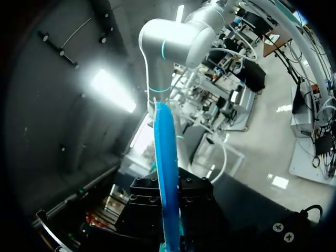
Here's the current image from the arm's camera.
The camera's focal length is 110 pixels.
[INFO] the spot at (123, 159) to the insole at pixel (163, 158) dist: 7.17 m
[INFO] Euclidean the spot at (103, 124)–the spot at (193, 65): 4.10 m
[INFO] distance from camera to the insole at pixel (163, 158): 0.08 m
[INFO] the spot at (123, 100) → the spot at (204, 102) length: 2.75 m
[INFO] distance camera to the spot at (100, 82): 1.43 m
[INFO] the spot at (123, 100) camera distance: 2.66 m
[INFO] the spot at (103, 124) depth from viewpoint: 3.44 m
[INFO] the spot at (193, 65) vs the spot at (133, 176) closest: the spot at (193, 65)
